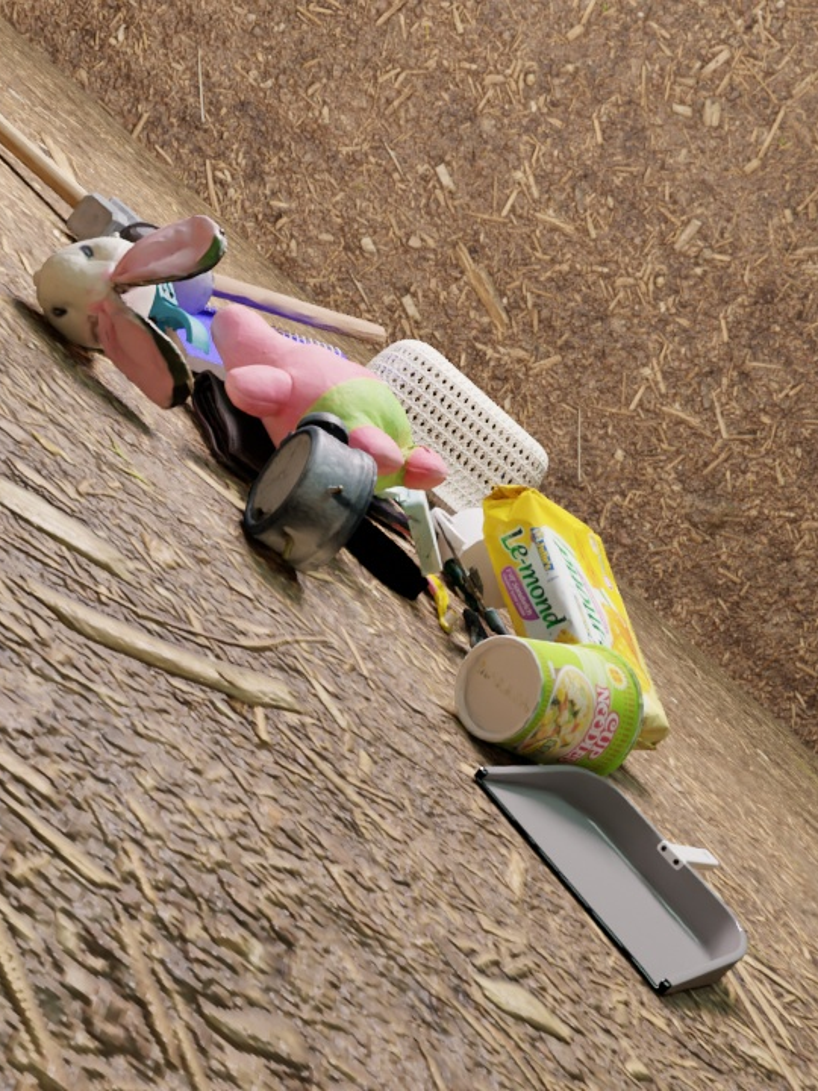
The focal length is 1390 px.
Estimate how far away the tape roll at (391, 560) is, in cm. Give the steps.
Edges: (357, 525), (424, 592)
Actual size across the view: about 7.8 cm
Size in the image = sqrt((424 - 357)^2 + (592 - 525)^2) = 95 px
Distance = focal length * actual size / size in the image = 1390 * 7.8 / 95 = 114.1 cm
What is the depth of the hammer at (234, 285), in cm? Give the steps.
Edges: (121, 228), (379, 344)
Actual size across the view: about 27.7 cm
Size in the image = sqrt((379 - 121)^2 + (344 - 228)^2) = 283 px
Distance = focal length * actual size / size in the image = 1390 * 27.7 / 283 = 136.1 cm
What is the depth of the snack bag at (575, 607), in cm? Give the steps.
Edges: (542, 495), (636, 747)
Actual size across the view: about 23.7 cm
Size in the image = sqrt((636 - 542)^2 + (747 - 495)^2) = 269 px
Distance = focal length * actual size / size in the image = 1390 * 23.7 / 269 = 122.5 cm
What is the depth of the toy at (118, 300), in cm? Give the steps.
Edges: (170, 223), (170, 408)
Actual size across the view: about 13.1 cm
Size in the image = 408 - 223 = 185 px
Distance = focal length * actual size / size in the image = 1390 * 13.1 / 185 = 98.4 cm
